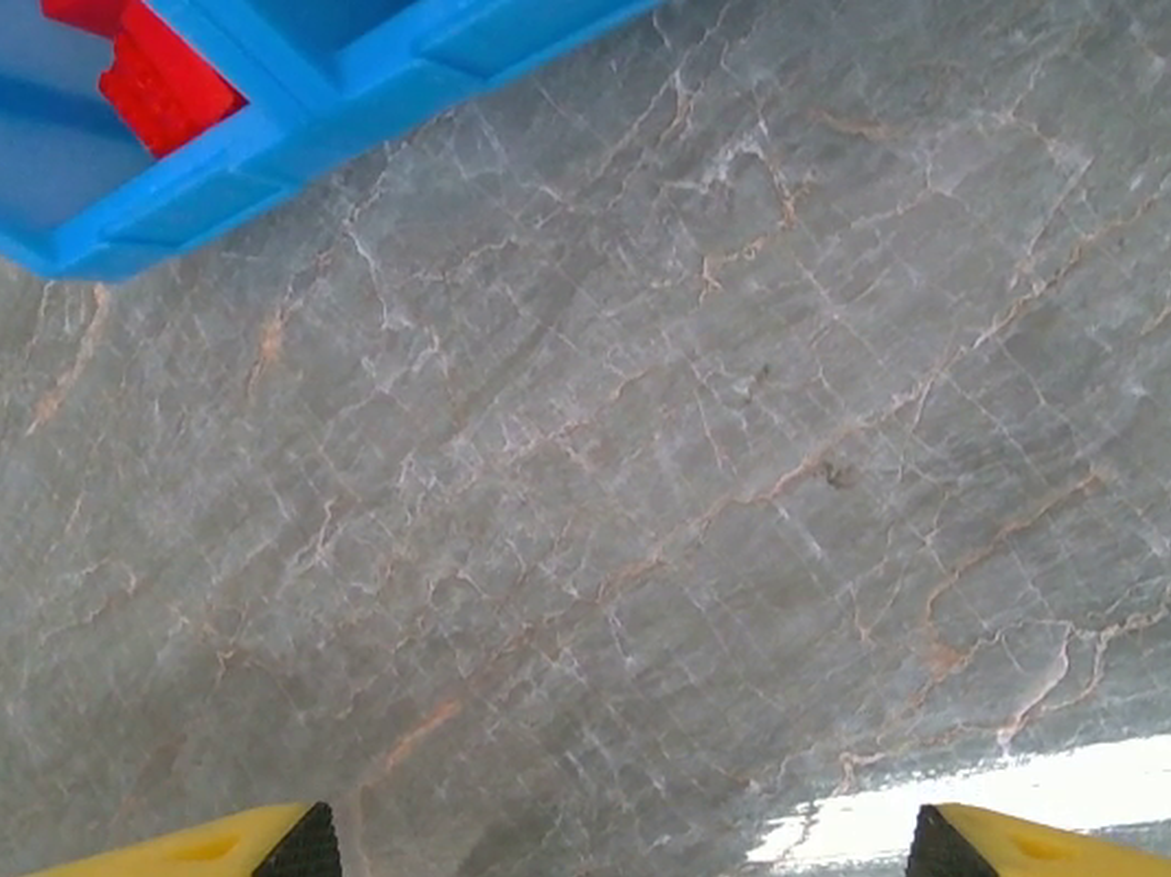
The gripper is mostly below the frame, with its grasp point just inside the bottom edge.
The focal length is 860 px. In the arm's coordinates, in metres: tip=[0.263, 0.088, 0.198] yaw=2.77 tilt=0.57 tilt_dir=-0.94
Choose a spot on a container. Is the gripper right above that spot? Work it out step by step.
Container: at (237, 165)
Where the gripper would land: (914, 549)
Gap right in the picture: about -0.205 m
Gap up in the picture: about 0.120 m
Picture right, in the arm's axes = (cos(yaw), sin(yaw)) = (cos(2.77), sin(2.77)) = (-0.932, 0.363)
Picture up, in the arm's axes = (-sin(yaw), cos(yaw)) = (-0.363, -0.932)
Move = gap right * picture right + gap up * picture up = -0.205 * (-0.932, 0.363) + 0.120 * (-0.363, -0.932) = (0.148, -0.186) m
Goal = tip + move = (0.263, 0.088) + (0.148, -0.186) = (0.411, -0.098) m
Length of the move = sqrt(0.148^2 + (-0.186)^2) = 0.238 m
Lined up (within 0.02 m)? 0.238 >= 0.02, so no
